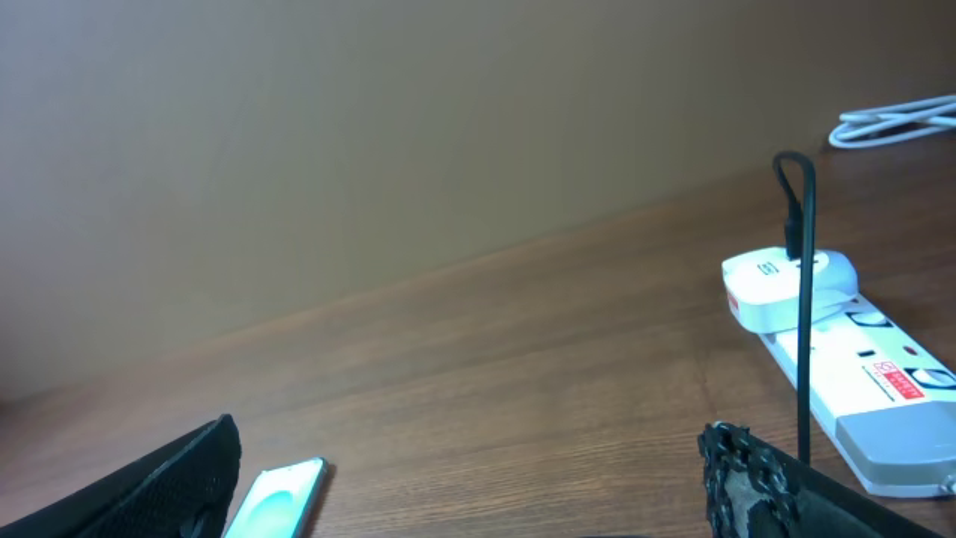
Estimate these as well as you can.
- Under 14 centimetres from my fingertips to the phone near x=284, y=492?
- No.
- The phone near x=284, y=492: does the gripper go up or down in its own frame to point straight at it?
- Down.
